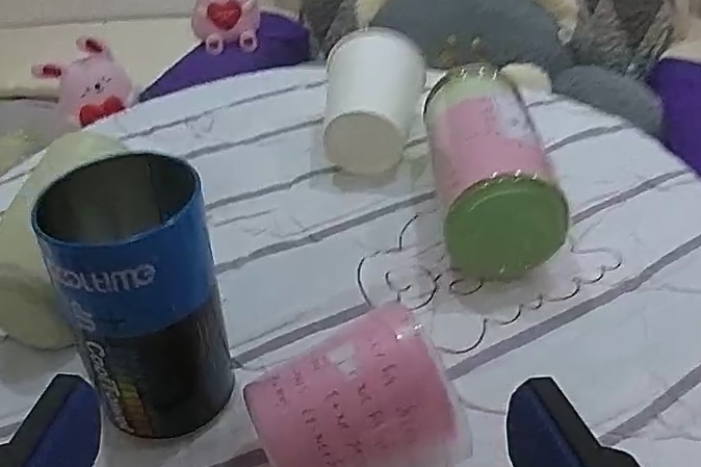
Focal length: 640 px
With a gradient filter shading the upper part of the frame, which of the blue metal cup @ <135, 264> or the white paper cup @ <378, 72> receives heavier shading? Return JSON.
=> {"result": "the white paper cup"}
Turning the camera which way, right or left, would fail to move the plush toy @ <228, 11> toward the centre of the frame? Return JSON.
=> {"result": "right"}
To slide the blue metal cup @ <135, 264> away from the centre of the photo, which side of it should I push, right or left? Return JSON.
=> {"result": "right"}
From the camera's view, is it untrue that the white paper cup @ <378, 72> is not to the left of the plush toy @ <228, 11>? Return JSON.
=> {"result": "no"}
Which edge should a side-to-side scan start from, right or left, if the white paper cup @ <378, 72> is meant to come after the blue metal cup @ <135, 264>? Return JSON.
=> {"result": "left"}
